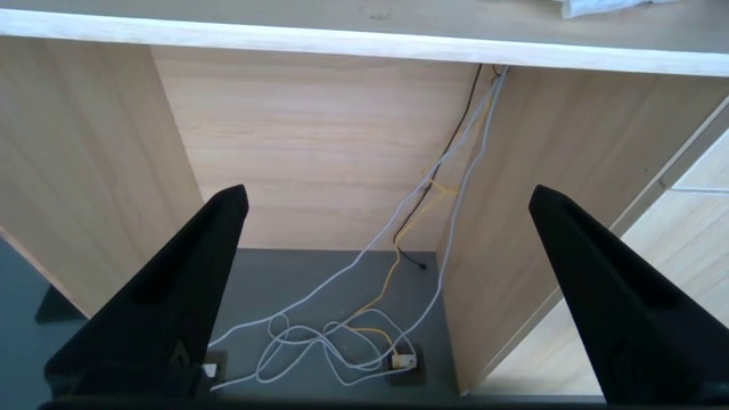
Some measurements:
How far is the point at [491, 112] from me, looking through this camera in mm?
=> about 875 mm
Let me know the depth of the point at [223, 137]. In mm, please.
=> about 954 mm
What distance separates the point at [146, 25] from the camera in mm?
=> about 209 mm
